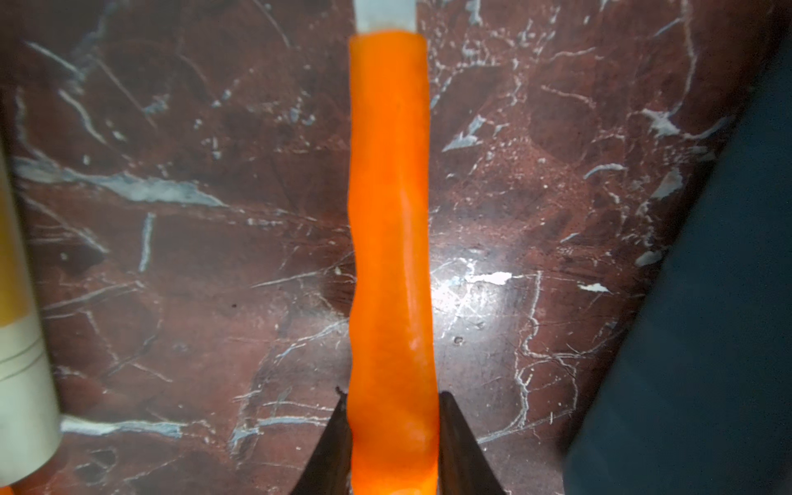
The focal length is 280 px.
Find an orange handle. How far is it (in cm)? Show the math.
Pixel: (392, 403)
Edge pixels: (356, 263), (428, 263)
Size in the image = 428 - 356 = 72 px
Physical size ≈ 1.7 cm
Distance from the camera = focal length × physical size / size in the image = 280 × 1.7 / 72 = 6.6 cm
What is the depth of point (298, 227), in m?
0.101
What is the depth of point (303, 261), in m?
0.106
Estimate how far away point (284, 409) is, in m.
0.130
